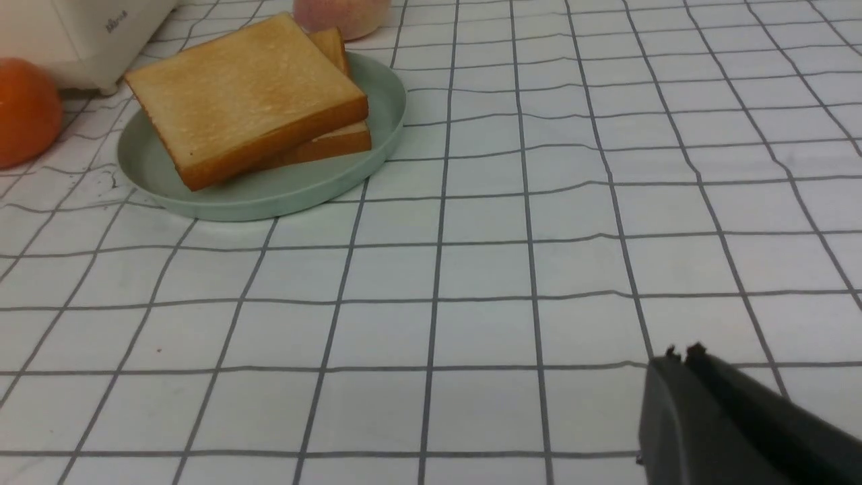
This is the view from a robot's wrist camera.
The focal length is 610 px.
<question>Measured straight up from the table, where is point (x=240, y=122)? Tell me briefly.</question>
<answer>Its height is 36 mm.</answer>
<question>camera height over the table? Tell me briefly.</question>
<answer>The camera is at 220 mm.</answer>
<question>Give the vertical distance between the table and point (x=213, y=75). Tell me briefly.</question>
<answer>It's 44 mm up.</answer>
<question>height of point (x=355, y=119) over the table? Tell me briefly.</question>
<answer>Its height is 24 mm.</answer>
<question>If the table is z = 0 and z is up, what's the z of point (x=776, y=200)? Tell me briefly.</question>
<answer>It's 0 mm up.</answer>
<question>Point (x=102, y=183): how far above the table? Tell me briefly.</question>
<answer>Its height is 0 mm.</answer>
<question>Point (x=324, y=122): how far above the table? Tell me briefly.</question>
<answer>It's 28 mm up.</answer>
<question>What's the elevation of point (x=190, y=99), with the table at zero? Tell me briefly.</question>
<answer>It's 41 mm up.</answer>
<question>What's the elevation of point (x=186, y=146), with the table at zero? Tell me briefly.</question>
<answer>It's 34 mm up.</answer>
